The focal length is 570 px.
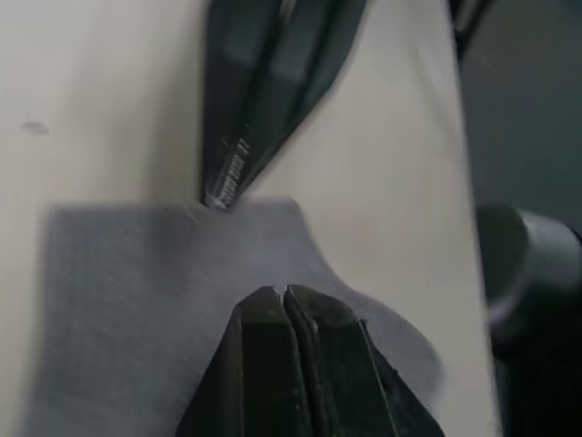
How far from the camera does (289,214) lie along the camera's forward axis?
7.36 inches

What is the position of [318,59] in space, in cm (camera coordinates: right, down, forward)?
(0.5, -3.3, 12.1)

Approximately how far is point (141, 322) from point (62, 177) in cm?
6.1

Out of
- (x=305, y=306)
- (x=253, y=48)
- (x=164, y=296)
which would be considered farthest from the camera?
(x=164, y=296)

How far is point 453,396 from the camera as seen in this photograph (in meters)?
0.167

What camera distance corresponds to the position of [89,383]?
0.456 feet

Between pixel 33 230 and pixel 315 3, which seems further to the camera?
pixel 33 230

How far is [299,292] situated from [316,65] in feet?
0.178

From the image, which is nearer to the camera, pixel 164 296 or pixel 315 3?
pixel 315 3

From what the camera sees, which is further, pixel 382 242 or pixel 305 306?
pixel 382 242

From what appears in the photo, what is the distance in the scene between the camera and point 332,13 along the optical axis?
124mm

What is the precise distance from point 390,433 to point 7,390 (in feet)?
0.364

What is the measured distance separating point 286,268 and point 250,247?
1.2 cm

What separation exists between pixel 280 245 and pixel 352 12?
0.246 feet

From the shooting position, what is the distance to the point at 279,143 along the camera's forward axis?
117mm

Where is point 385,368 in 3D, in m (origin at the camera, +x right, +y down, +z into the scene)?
(0.012, 0.019, 0.073)

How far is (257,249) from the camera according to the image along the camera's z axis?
0.173 metres

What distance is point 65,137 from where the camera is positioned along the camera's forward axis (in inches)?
7.53

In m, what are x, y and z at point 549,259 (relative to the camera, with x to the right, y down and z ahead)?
(0.164, 0.027, 0.381)

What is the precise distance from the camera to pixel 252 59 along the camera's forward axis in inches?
4.63

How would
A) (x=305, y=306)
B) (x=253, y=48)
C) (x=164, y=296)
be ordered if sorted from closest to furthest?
(x=305, y=306)
(x=253, y=48)
(x=164, y=296)

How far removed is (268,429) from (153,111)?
0.547 feet

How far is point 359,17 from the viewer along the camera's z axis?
127 millimetres
